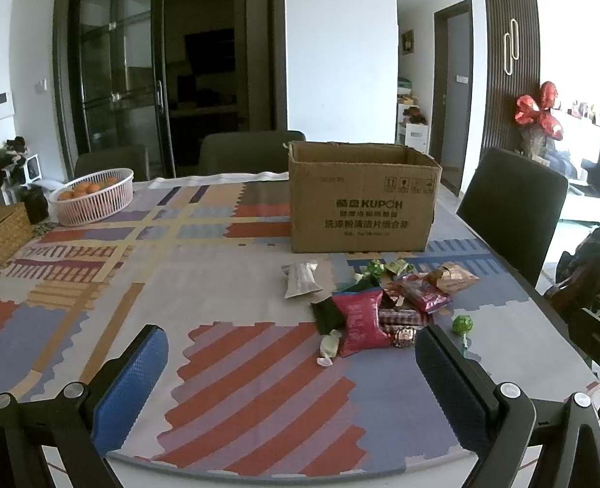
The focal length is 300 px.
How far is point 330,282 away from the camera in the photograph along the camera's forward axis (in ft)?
1.361

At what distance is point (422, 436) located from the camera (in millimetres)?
208

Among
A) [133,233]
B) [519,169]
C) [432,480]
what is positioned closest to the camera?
[432,480]

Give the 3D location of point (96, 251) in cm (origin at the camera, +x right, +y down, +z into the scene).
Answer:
(-39.0, 1.6, 48.3)

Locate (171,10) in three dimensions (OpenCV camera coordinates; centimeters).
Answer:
(-76.0, -140.8, 127.1)

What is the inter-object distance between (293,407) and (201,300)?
19.8 centimetres

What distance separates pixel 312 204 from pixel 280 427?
30.2cm

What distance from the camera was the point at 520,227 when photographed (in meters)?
0.704

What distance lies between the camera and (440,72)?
2.933 metres

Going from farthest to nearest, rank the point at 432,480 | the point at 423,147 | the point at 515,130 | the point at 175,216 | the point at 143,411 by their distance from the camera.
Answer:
the point at 423,147 > the point at 515,130 > the point at 175,216 > the point at 143,411 > the point at 432,480

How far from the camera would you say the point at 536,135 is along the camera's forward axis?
1965 mm

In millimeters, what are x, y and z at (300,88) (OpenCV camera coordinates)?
(4, -812, 1420)

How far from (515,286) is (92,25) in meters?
2.402

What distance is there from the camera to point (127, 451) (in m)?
0.186

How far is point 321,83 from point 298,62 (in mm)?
167

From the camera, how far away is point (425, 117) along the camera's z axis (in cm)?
342.6

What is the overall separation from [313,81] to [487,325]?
144.7 centimetres

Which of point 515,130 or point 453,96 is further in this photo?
point 453,96

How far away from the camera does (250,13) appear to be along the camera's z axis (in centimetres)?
133.9

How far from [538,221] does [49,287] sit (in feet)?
3.745

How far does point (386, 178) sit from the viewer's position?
41.3cm

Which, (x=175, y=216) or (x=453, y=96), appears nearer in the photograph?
(x=175, y=216)

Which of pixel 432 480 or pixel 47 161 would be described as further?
pixel 47 161
